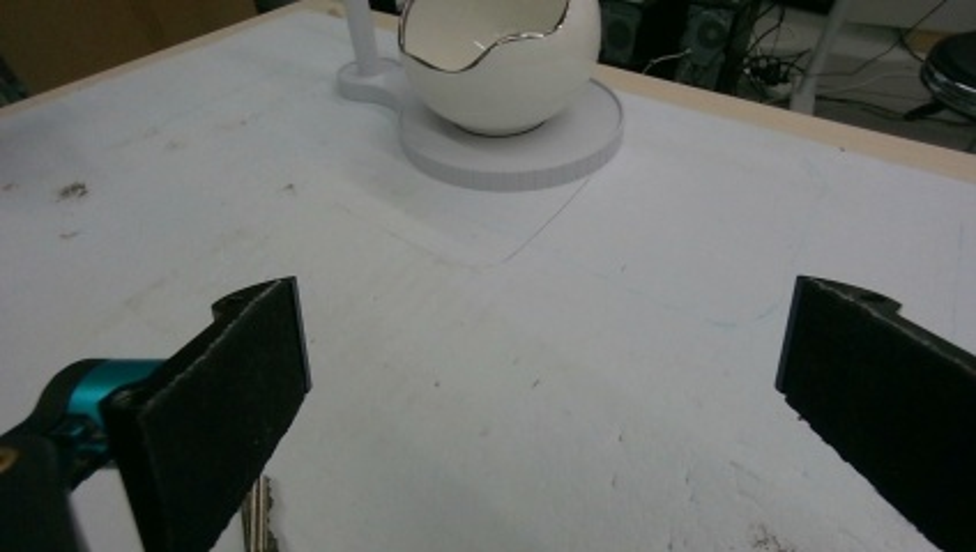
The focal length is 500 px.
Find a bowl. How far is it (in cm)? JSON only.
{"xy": [496, 54], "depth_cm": 28.1}
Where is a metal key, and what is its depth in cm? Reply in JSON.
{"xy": [256, 509], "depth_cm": 18.5}
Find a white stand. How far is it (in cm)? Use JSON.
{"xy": [544, 157], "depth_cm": 32.7}
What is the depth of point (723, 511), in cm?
18.2
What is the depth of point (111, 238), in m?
0.31
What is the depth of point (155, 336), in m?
0.25
